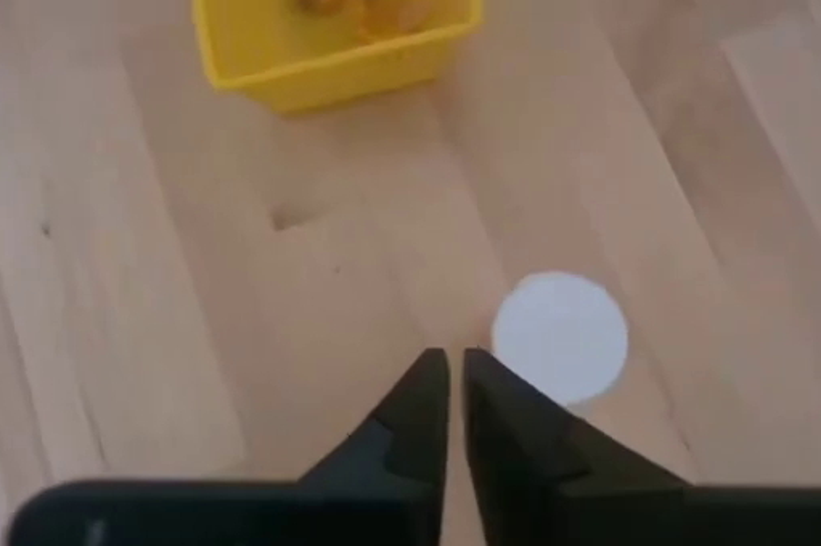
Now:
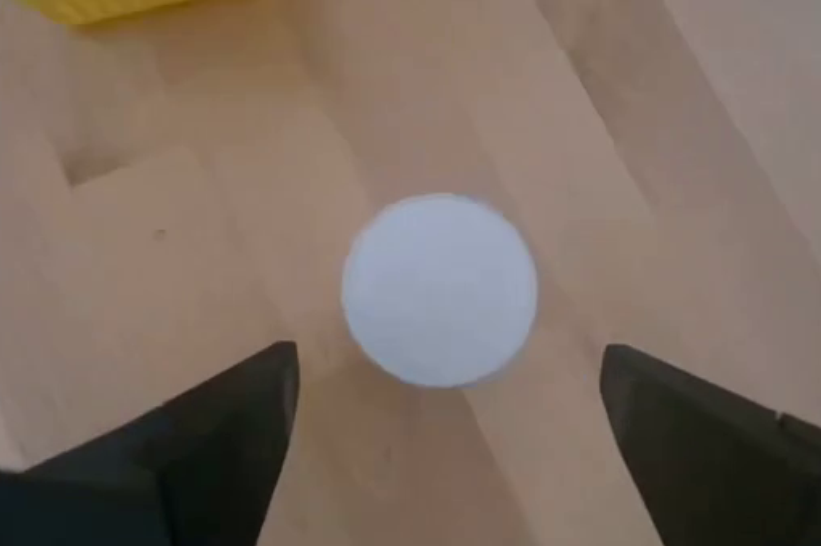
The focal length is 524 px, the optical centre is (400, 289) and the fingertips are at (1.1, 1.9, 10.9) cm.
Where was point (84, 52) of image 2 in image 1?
[287, 134]
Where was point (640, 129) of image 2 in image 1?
[718, 205]
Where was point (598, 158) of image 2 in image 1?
[680, 227]
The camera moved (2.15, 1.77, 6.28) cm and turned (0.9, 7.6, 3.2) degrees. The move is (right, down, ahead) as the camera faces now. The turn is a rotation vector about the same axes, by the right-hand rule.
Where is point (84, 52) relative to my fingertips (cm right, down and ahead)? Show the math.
In image 1: (287, 134)
Lens distortion: small
With the camera's turn undone = (287, 134) rotated by (-0.9, -7.6, -3.2) degrees = (204, 146)
Shift in x = 204 - 84 = 120 px
Pixels from centre = 204 - 400 = -196 px
Depth = (focal length × move right - pixels from centre × move ahead) / shift = (524 × 2.15 - (-196) × 6.28) / 120 = (1126.6 - (-1230.88)) / 120 = 2357.48 / 120 = 19.6 cm
Right of the camera ≈ -12.0 cm
Down from the camera ≈ -9.0 cm
Offset = (right, down, depth) - fingertips = (-12.0, -9.0, 19.6) - (1.1, 1.9, 10.9) = (-13.1, -10.9, 8.7) cm
Would closing now pinch that exact spot? no
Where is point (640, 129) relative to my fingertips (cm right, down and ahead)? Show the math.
In image 1: (718, 205)
Lens distortion: small
With the camera's turn undone = (718, 205) rotated by (-0.9, -7.6, -3.2) degrees = (624, 204)
Shift in y = 204 - 129 = 75 px
Pixels from centre = 204 - 289 = -85 px
Depth = (focal length × move down - pixels from centre × move ahead) / shift = (524 × 1.77 - (-85) × 6.28) / 75 = (927.48 - (-533.8)) / 75 = 1461.28 / 75 = 19.5 cm
Right of the camera = (x - centre x) × depth / focal length = (640 - 400) × 19.5 / 524 = 8.9 cm
Down from the camera = (y - centre y) × depth / focal length = (129 - 289) × 19.5 / 524 = -6.0 cm
Offset = (right, down, depth) - fingertips = (8.9, -6.0, 19.5) - (1.1, 1.9, 10.9) = (7.8, -7.9, 8.6) cm
Would closing now pinch that exact spot? no
